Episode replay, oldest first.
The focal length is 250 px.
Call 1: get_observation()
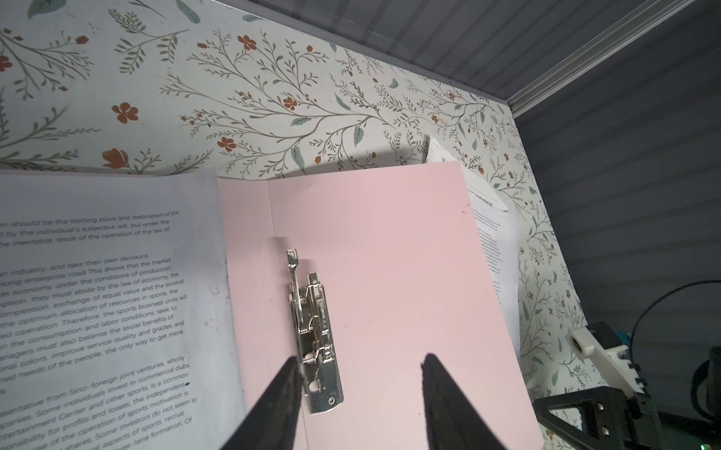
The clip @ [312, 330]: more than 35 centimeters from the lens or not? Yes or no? no
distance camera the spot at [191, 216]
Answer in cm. 20
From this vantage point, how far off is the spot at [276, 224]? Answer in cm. 24
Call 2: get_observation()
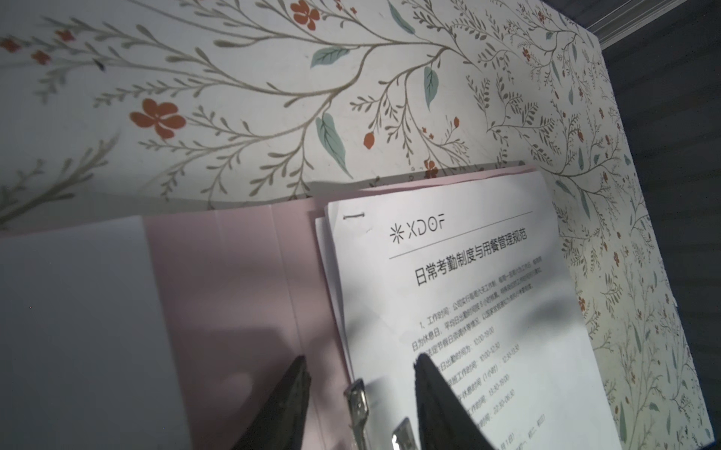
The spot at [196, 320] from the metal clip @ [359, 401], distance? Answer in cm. 7
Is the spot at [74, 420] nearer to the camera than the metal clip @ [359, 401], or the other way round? spot at [74, 420]
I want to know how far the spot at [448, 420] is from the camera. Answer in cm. 6
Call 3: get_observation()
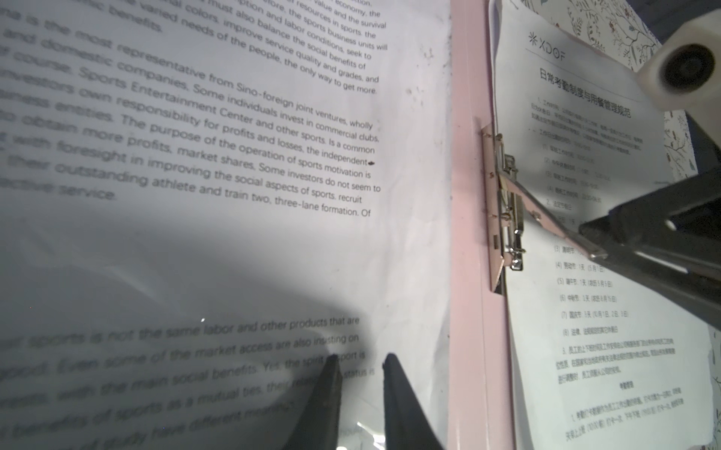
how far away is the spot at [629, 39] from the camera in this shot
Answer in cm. 36
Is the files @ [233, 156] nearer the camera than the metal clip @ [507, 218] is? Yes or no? yes
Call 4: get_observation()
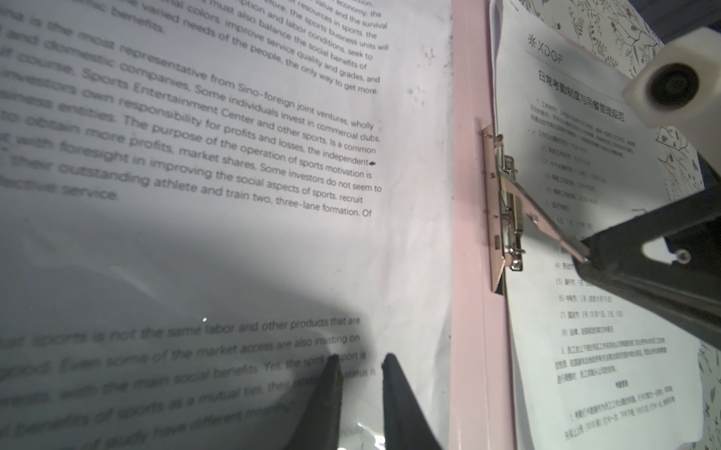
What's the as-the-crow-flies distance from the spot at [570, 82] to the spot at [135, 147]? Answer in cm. 29
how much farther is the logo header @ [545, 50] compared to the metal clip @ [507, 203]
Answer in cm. 6
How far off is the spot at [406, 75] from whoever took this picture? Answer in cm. 13
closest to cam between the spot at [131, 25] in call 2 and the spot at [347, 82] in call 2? spot at [131, 25] in call 2
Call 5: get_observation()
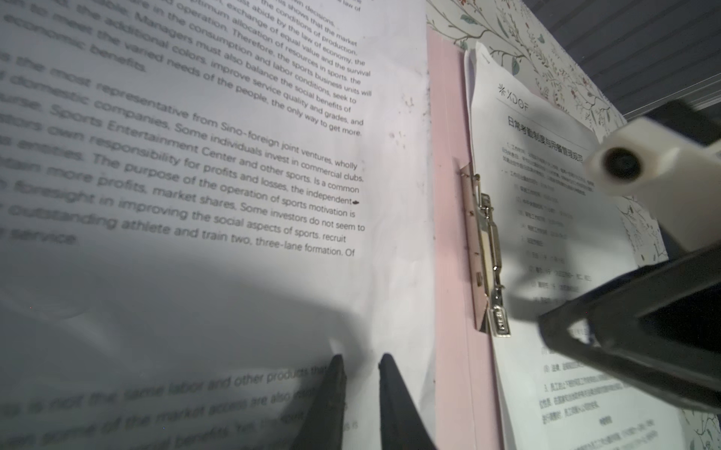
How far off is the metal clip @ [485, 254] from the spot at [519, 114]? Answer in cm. 15
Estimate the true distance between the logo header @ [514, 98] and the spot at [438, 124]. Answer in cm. 12
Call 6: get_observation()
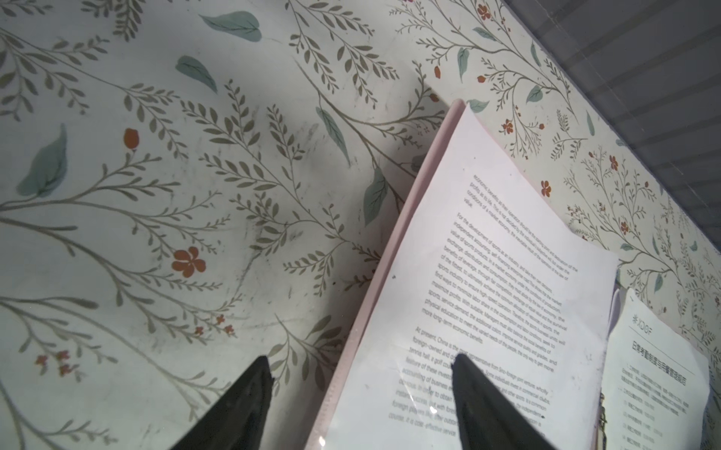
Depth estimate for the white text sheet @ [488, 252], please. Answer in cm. 18
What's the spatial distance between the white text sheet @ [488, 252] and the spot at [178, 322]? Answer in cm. 19
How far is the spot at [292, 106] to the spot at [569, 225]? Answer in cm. 29
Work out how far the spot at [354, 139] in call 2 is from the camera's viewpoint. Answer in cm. 14
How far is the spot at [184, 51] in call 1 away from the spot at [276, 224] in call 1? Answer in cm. 18
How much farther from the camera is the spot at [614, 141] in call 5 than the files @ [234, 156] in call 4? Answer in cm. 3
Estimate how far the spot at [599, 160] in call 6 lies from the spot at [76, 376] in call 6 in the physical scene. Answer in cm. 47
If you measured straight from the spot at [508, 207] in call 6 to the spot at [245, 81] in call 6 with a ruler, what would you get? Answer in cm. 20
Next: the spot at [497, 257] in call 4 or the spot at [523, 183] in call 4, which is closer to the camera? spot at [497, 257] in call 4
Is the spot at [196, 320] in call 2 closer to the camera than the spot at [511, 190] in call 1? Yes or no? yes
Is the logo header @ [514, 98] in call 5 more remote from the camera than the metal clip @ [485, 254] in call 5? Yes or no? yes
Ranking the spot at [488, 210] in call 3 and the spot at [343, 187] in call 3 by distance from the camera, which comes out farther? spot at [488, 210] in call 3
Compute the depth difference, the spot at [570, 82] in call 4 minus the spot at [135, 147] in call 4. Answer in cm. 13
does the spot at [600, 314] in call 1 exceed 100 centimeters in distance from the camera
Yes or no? no
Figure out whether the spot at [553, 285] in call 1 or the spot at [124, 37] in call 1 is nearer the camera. spot at [124, 37] in call 1
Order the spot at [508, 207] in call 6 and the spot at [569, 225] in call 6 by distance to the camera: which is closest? spot at [508, 207] in call 6
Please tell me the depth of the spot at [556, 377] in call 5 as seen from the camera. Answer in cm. 16
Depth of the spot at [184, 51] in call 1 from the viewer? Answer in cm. 24
